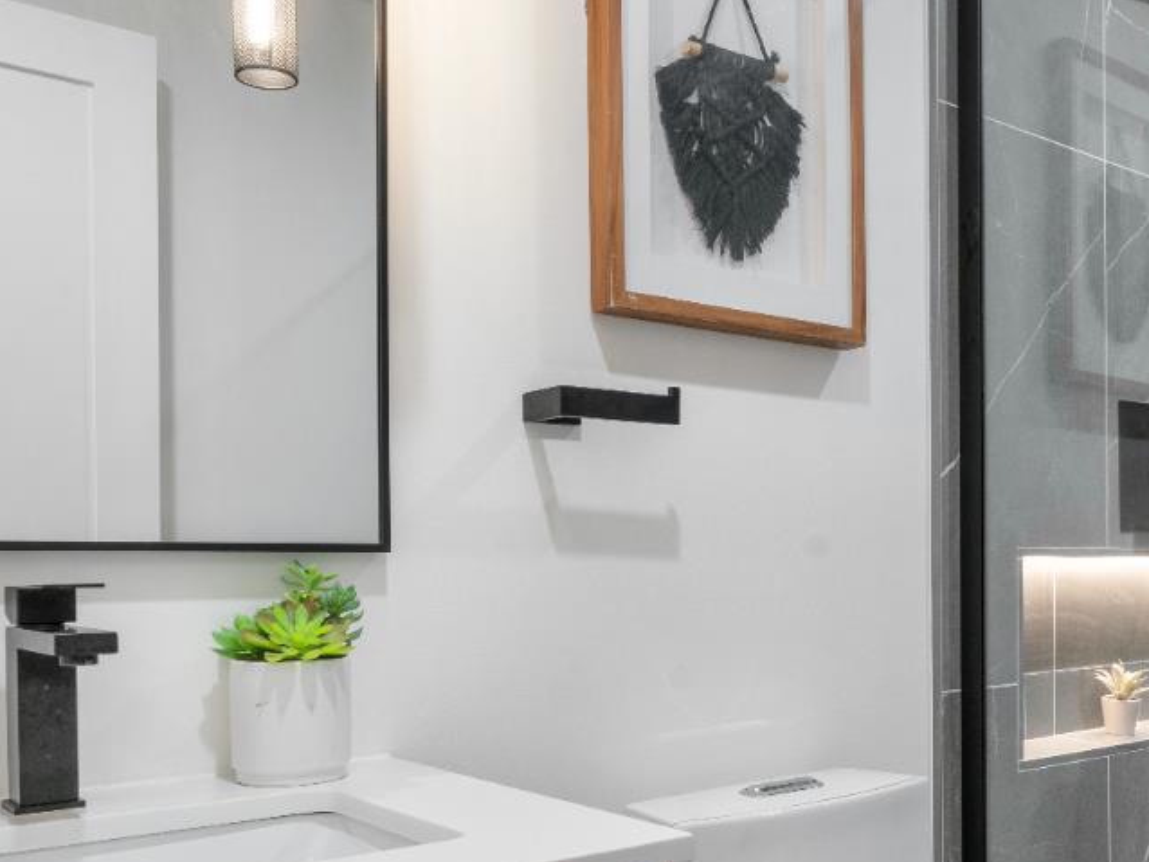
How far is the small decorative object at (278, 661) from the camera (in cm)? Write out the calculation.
Edge pixels: (289, 564), (287, 787)
Physical size ~ 19.0 cm
Size in the image = sqrt((289 - 287)**2 + (787 - 564)**2) = 223 px
Focal length ~ 1200 px
Distance from the camera = focal length * physical size / size in the image = 1200 * 19.0 / 223 = 102.2 cm
